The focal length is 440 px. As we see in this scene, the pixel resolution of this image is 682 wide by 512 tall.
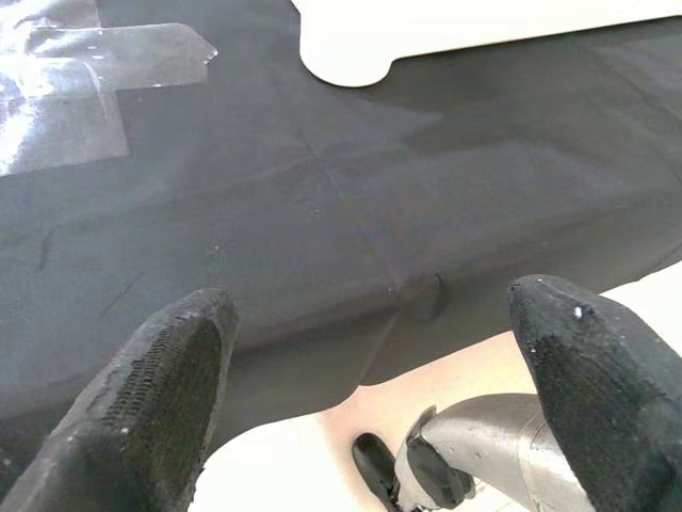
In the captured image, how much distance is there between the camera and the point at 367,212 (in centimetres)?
25.2

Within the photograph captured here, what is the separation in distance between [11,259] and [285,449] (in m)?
0.67

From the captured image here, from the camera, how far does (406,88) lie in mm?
314

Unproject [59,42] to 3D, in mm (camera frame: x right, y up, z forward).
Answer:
(-192, 142, 289)

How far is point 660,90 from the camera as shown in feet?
1.21

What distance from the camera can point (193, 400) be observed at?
0.07 meters

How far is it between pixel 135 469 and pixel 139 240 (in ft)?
0.59

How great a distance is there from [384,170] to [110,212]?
0.512 ft

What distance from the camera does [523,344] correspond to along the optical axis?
9.4 cm

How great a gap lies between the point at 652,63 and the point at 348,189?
0.33 metres

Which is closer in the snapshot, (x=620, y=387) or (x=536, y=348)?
(x=620, y=387)

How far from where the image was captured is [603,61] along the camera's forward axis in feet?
1.25

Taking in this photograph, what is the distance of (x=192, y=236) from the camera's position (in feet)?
0.74

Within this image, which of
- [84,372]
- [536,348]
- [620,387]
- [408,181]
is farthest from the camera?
[408,181]

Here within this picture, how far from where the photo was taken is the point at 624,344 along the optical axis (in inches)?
2.65

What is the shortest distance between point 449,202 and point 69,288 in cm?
20.7

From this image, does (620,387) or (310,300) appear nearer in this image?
(620,387)

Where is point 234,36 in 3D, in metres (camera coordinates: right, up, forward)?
(-0.081, 0.157, 0.311)

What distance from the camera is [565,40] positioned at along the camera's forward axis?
1.280 feet

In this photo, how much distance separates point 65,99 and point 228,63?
4.08 inches

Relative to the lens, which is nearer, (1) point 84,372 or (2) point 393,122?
(1) point 84,372

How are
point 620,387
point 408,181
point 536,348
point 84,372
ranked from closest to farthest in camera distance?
point 620,387, point 536,348, point 84,372, point 408,181

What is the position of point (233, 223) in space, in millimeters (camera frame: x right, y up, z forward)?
(-61, 17, 234)
